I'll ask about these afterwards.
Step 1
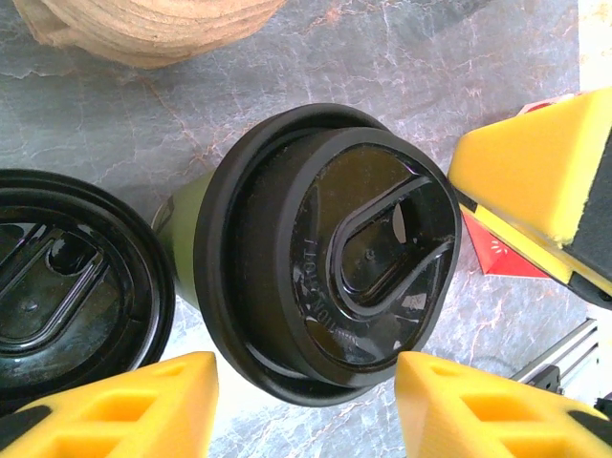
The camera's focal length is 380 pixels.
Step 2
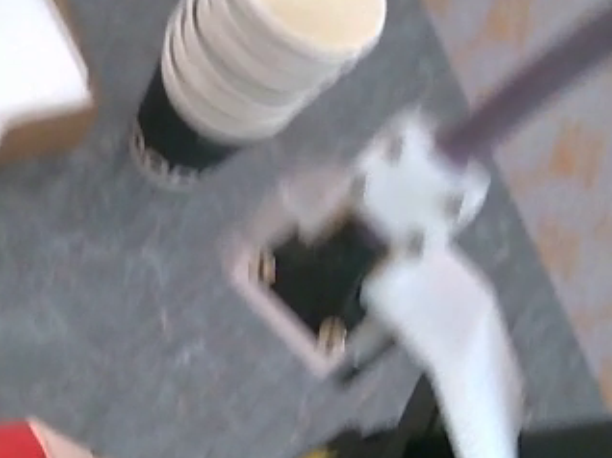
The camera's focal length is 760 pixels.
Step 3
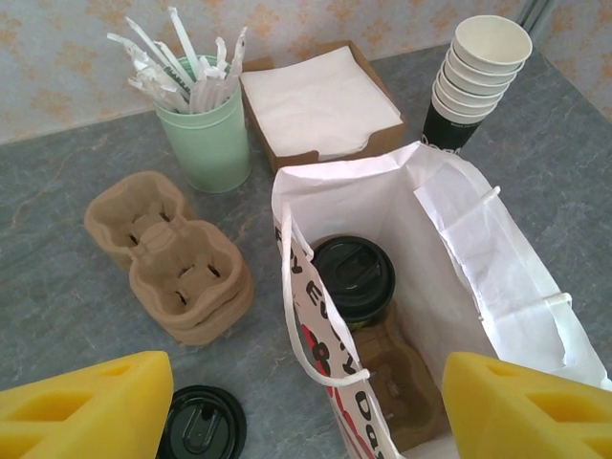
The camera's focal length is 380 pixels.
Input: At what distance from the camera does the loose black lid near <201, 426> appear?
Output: 37.6 cm
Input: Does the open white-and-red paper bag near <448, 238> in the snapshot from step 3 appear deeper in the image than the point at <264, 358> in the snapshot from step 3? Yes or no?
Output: no
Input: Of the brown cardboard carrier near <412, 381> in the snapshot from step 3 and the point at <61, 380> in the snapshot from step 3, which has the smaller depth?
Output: the point at <61, 380> in the snapshot from step 3
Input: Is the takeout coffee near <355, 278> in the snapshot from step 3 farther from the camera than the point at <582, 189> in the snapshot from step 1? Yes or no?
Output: yes
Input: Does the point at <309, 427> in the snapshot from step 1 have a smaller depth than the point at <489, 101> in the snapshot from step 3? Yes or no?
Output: yes
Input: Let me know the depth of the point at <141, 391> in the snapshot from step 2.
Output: 46.2 cm
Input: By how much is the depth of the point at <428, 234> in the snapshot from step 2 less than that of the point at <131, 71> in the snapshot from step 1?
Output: 5.2 cm
